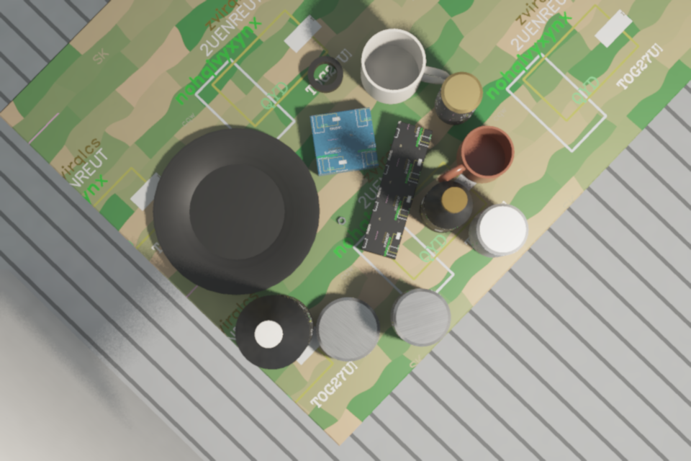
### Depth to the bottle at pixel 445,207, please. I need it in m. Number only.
1.7

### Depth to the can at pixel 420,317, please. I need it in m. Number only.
1.8

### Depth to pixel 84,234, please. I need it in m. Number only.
2.8

